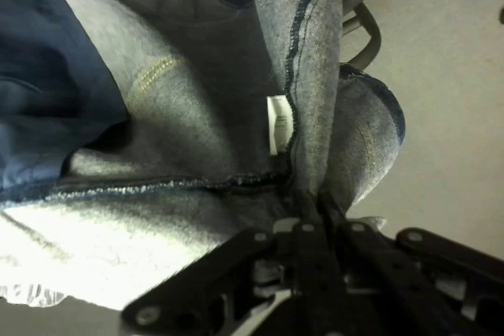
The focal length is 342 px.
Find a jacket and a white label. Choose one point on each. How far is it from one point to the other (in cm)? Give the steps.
Jacket: at (199, 121), depth: about 18.1 cm
White label: at (281, 125), depth: about 17.3 cm
Difference across the image: about 4.2 cm
Depth difference = 18.1 - 17.3 = 0.8 cm
Total distance = sqrt(difference across the image^2 + depth difference^2) = sqrt(4.2^2 + 0.8^2) = 4.3 cm
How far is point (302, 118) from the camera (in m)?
0.167
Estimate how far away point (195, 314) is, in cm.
8.7
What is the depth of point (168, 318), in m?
0.085
